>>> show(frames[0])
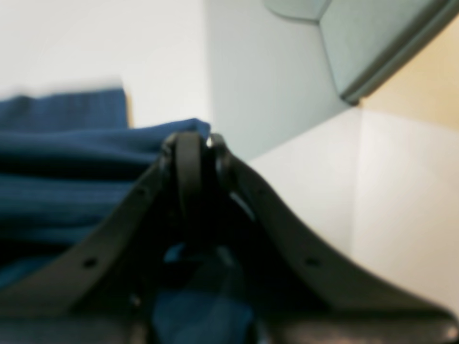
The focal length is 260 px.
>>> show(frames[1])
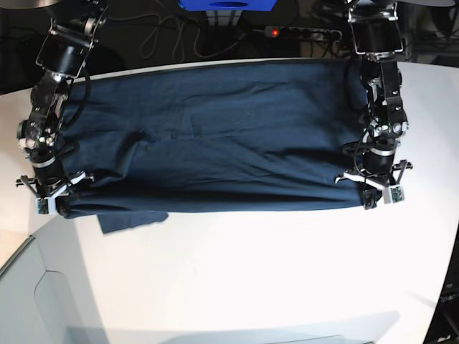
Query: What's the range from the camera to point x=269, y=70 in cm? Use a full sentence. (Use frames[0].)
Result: The estimated depth of point x=269, y=70 from the camera is 26cm.
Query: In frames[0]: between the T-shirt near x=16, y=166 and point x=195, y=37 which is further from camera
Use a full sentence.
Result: Of the T-shirt near x=16, y=166 and point x=195, y=37, the more distant from the viewpoint is point x=195, y=37.
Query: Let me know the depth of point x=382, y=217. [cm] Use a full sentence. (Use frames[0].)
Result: Along the camera's viewing axis, point x=382, y=217 is 23cm out.
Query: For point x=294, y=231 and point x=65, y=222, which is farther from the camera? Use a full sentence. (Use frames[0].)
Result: When point x=294, y=231 and point x=65, y=222 are compared by camera distance, the farther is point x=65, y=222.
